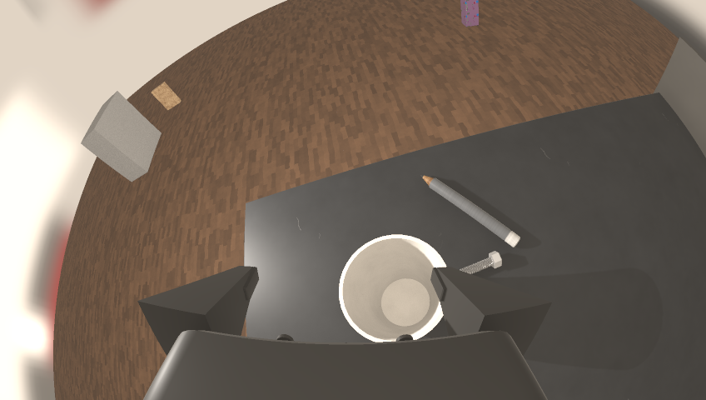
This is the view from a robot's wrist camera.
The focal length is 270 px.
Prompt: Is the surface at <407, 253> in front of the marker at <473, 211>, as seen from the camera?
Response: Yes.

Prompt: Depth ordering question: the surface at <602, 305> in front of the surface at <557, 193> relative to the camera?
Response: Yes.

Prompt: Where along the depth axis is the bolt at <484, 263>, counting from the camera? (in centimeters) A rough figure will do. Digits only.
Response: 25

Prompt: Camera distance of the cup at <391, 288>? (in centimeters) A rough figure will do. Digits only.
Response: 28

